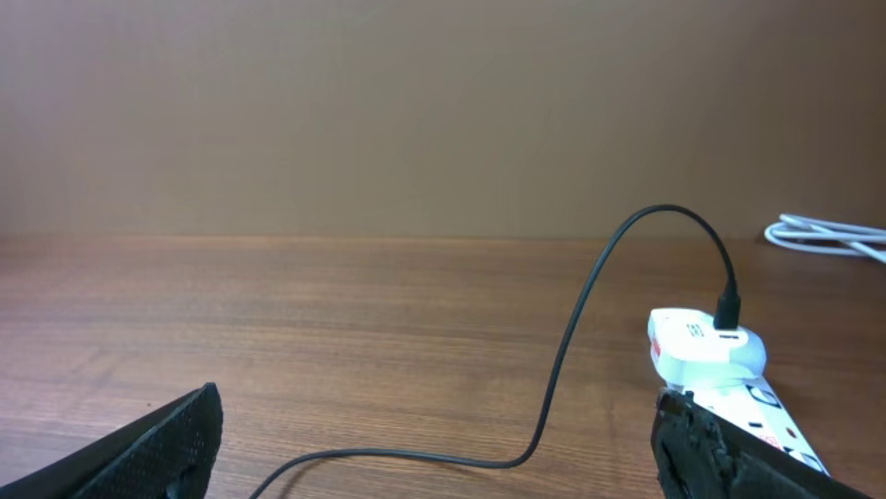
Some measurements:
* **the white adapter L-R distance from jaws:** 7 inches to the right
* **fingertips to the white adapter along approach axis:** 7 inches
